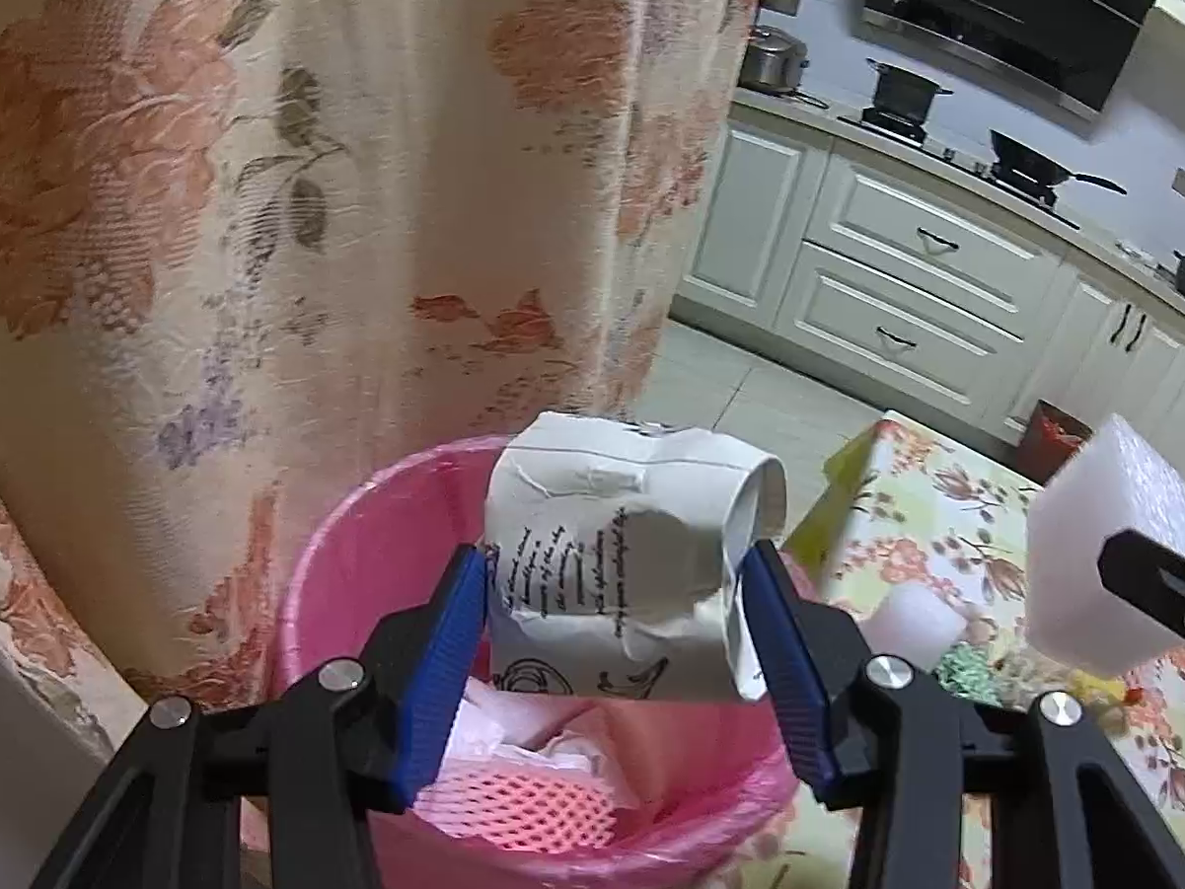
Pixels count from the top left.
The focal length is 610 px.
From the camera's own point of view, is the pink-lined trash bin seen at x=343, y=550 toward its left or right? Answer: Left
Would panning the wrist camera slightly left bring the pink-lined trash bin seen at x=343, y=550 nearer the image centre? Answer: Yes
